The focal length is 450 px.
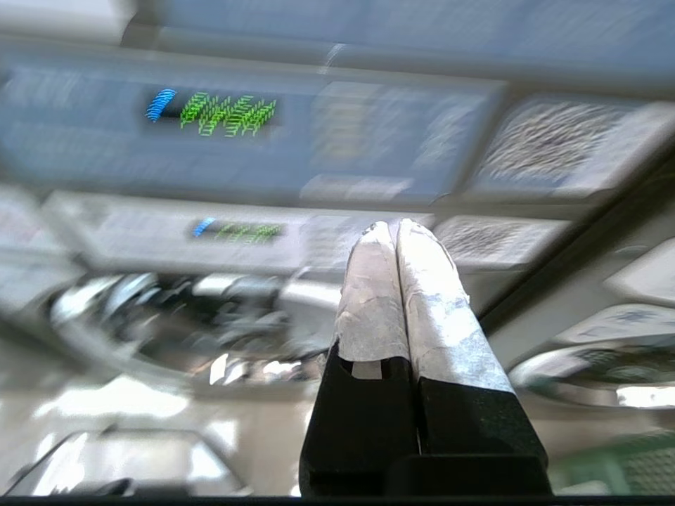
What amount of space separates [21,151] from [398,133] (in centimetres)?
22.2

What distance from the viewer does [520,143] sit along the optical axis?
10.77 inches

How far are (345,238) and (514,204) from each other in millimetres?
135

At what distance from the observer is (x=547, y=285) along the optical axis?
0.55 metres

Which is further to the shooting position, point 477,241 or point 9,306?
point 9,306

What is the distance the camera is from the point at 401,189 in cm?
31.4

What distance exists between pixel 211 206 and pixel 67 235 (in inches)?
5.52

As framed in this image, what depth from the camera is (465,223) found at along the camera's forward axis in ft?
1.21

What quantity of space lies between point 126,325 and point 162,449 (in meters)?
0.60

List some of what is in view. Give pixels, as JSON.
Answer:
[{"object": "green laundry basket", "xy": [651, 464]}]

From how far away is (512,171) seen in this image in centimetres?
30.1

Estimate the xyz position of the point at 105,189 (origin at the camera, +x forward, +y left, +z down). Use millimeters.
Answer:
(313, 155, -43)

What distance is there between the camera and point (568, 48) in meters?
0.21

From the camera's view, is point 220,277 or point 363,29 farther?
point 220,277

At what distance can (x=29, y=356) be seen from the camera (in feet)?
3.14

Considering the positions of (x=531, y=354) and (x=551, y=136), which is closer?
(x=551, y=136)

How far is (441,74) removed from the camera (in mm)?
220

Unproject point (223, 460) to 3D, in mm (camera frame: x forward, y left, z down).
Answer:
(1123, 275, 504)
